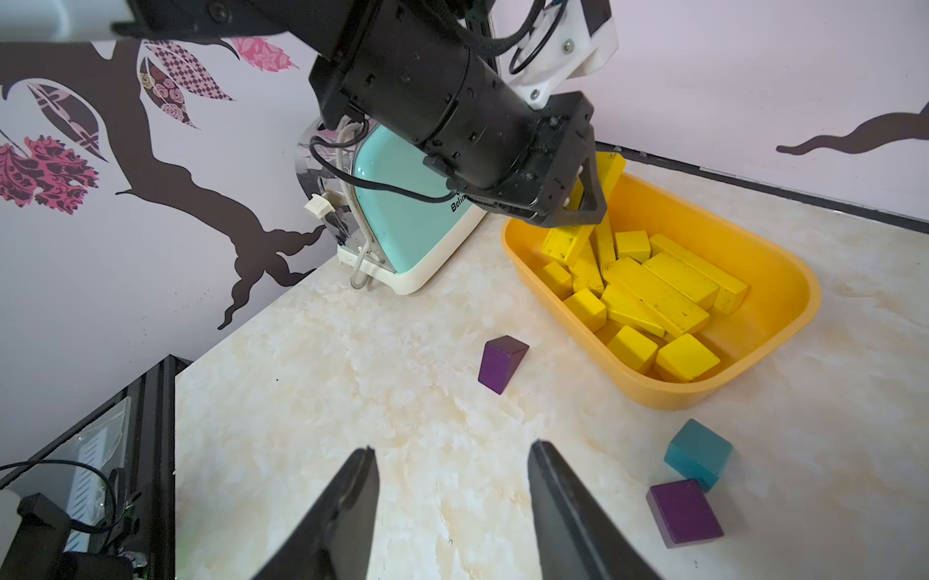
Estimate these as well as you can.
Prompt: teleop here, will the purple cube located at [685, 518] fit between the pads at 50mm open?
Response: Yes.

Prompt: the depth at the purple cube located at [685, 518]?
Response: 206mm.

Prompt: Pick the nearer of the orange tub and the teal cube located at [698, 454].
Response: The teal cube.

